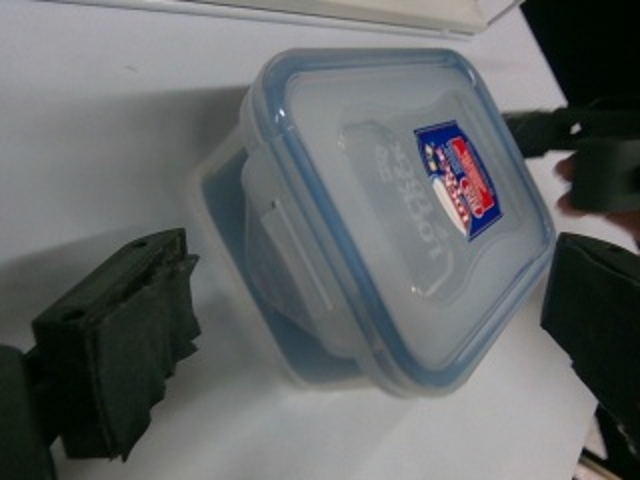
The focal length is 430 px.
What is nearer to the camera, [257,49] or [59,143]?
[59,143]

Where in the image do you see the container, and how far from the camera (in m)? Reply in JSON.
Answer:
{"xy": [385, 219], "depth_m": 0.105}

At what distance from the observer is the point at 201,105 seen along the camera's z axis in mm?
143

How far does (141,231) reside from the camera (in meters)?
0.116

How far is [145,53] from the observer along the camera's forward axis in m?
0.135

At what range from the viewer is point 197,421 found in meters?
0.109

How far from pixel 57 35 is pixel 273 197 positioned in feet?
0.262

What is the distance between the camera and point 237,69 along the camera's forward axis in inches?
6.26

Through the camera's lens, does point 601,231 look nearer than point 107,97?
No

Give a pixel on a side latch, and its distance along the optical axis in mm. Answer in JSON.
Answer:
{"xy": [299, 257], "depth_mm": 100}

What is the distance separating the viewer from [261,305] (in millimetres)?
129

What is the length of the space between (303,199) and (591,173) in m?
0.091

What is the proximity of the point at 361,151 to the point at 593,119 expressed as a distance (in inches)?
5.93

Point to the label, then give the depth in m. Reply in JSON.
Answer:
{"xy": [459, 179], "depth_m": 0.135}

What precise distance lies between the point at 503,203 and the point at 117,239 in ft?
0.403

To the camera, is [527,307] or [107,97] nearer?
[107,97]

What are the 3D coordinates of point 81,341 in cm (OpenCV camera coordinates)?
(-3.4, 1.4, 6.2)

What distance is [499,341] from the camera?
214mm

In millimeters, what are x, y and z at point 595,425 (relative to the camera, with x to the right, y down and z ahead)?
(164, 110, 254)

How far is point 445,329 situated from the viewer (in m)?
0.107
